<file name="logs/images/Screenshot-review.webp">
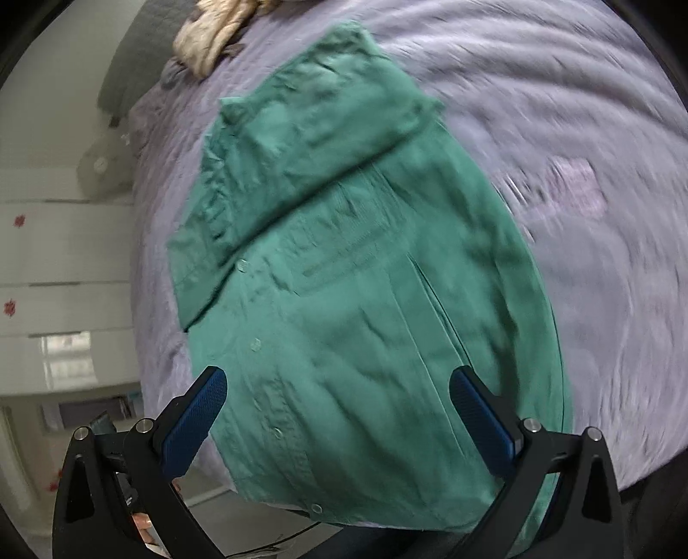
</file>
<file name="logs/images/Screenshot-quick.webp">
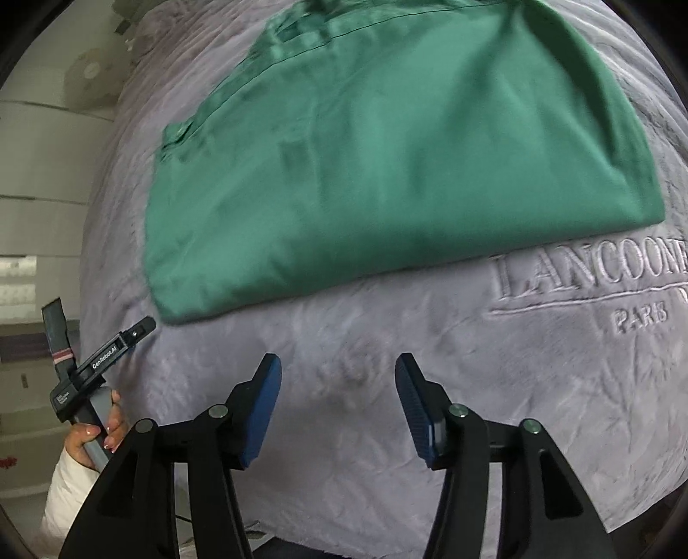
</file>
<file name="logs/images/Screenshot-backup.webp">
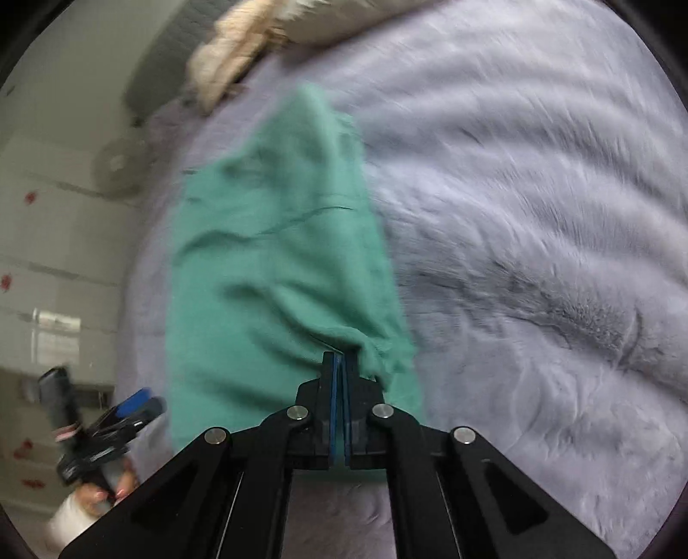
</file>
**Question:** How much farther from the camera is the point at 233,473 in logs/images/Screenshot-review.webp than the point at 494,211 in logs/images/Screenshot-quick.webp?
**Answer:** 0.233 meters

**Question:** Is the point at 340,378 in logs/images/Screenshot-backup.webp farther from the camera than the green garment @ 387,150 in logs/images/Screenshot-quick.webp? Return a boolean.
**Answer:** False

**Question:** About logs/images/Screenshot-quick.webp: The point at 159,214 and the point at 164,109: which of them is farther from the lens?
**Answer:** The point at 164,109

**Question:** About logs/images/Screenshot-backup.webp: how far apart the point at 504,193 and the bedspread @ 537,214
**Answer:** Approximately 0.023 meters

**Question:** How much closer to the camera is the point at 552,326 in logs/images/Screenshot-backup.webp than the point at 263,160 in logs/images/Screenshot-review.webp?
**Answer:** 0.194 meters

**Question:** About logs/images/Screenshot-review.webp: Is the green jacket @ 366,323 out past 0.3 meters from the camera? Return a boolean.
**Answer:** False

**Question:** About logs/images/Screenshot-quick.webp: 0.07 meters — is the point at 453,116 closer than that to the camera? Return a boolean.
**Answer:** False

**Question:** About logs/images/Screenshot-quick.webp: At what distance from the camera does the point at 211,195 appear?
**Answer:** Approximately 0.216 meters

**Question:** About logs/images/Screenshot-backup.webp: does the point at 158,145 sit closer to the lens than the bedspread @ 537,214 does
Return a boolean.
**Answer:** False

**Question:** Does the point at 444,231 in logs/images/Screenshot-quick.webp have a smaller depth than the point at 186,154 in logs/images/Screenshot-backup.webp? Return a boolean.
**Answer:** True

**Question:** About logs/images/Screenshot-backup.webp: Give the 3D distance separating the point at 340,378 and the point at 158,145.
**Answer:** Approximately 1.578 meters

